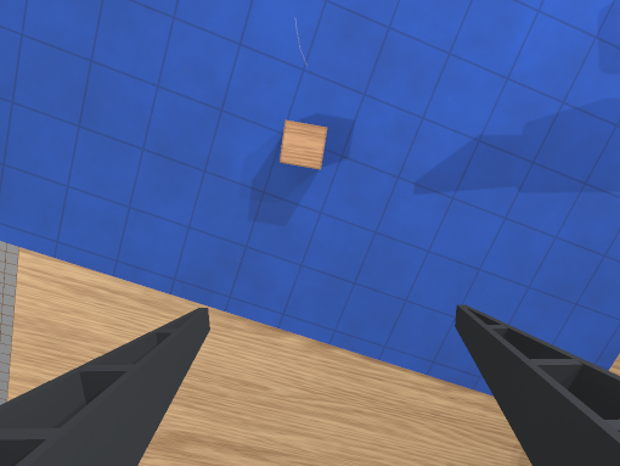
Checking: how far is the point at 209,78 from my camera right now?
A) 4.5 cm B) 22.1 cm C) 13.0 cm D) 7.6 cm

B

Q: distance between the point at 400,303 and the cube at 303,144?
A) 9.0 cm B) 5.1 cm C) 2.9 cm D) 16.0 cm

D

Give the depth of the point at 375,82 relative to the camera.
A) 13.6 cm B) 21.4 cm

B

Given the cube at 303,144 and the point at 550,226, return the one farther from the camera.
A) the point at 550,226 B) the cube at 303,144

A

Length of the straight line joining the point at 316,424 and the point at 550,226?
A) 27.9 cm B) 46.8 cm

A

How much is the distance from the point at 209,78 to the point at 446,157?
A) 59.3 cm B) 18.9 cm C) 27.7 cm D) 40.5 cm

B

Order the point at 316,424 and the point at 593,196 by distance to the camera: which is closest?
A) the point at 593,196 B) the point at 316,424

A

